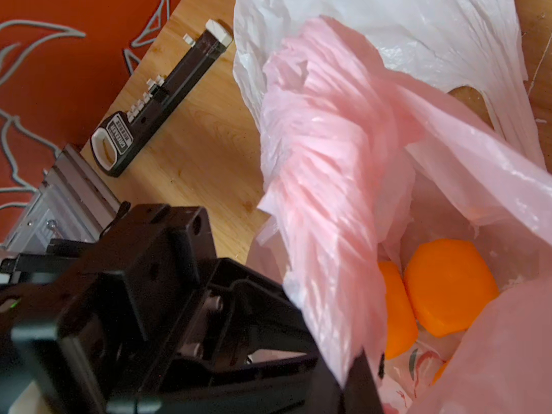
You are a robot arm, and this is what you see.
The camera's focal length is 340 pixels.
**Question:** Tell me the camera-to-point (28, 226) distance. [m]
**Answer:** 0.670 meters

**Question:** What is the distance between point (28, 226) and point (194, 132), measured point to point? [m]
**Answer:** 0.350 meters

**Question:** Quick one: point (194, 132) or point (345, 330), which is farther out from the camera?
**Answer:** point (194, 132)

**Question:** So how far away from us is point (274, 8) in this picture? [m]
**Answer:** 0.469 meters

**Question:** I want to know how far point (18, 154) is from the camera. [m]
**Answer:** 0.636 meters

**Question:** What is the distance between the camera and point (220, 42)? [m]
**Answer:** 0.513 meters

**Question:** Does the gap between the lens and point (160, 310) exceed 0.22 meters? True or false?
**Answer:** false

